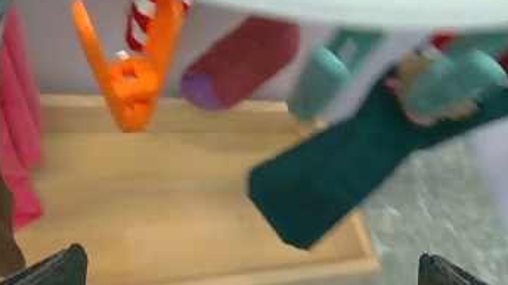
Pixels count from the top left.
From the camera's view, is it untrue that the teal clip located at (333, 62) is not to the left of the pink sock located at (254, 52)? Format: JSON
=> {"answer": "no"}
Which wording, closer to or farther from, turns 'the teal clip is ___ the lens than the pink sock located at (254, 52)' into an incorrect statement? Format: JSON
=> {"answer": "farther from"}
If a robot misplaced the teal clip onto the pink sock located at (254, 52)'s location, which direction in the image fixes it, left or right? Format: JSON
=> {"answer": "right"}
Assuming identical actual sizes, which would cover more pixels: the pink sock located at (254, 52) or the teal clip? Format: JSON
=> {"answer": "the teal clip"}
